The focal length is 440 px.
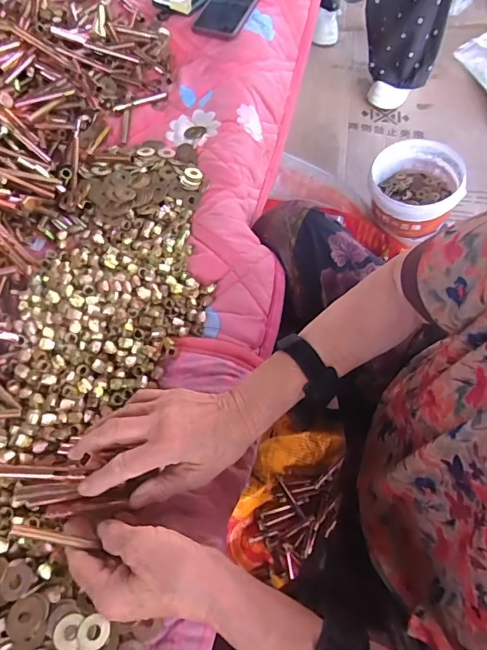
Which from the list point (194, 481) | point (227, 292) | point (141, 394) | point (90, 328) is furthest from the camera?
point (227, 292)

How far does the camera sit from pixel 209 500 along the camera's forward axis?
0.43 metres

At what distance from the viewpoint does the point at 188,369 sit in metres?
0.48

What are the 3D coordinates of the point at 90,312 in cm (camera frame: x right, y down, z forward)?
(-16.1, -1.4, 47.0)

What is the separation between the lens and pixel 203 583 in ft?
1.03

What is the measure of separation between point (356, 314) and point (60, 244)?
391mm

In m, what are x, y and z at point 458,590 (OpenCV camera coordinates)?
(0.161, 0.198, 0.326)

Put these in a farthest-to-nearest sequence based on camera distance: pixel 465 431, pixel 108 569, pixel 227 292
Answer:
pixel 227 292 > pixel 108 569 > pixel 465 431

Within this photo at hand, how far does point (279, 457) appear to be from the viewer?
2.977 feet

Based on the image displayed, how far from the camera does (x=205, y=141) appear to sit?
0.64 m

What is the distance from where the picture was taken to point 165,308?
50.8 cm

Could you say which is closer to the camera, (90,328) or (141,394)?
(141,394)

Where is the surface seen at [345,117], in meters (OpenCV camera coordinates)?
(0.334, -0.678, 1.388)

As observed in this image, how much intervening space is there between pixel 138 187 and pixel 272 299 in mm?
235

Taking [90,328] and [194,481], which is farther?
[90,328]

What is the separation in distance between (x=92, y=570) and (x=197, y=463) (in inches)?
4.17

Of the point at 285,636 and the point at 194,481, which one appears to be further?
the point at 194,481

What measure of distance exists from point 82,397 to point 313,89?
52.47 inches

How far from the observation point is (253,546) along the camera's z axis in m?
0.88

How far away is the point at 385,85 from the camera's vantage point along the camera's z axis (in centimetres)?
133.6

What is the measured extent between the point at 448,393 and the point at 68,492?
33.9cm

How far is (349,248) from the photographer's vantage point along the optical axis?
1.815ft

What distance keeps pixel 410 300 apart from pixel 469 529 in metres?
0.19
